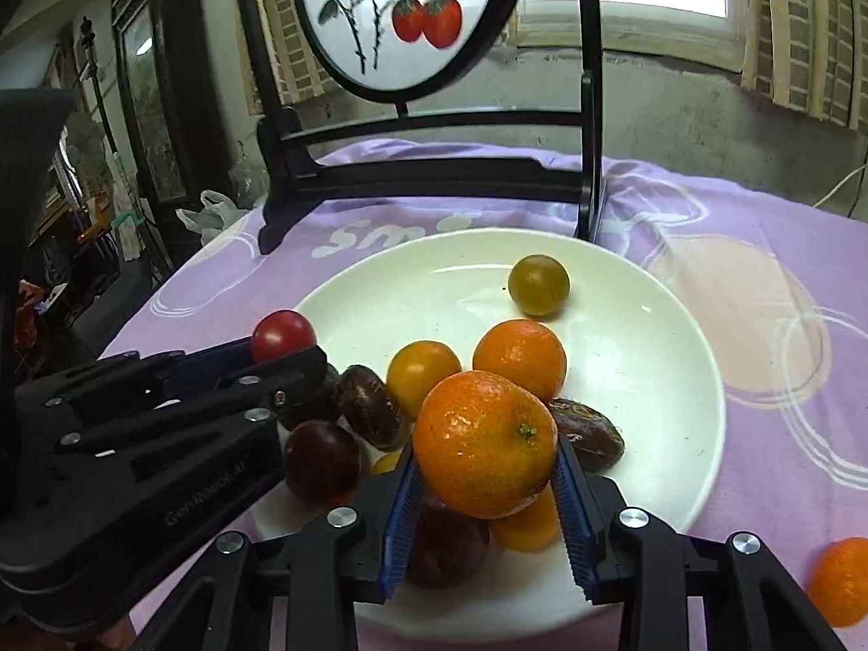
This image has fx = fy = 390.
For my lab report, what is the width of the mandarin in inches?
=> About 1.6 inches.
Which one is less deep in the scene, the mandarin or the purple cloth?
=> The mandarin.
